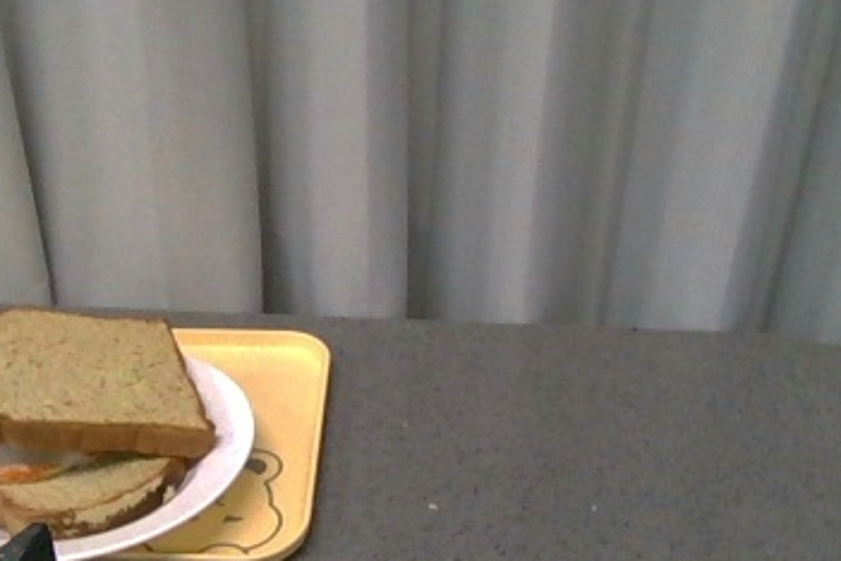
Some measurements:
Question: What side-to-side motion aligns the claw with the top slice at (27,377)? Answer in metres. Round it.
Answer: 0.18 metres to the left.

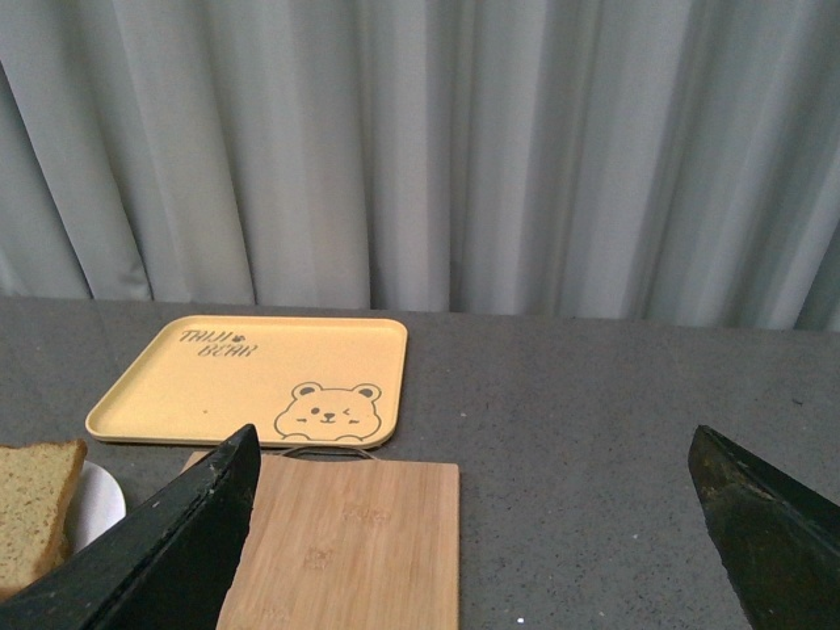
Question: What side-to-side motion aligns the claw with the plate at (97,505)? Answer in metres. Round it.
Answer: 0.26 metres to the left.

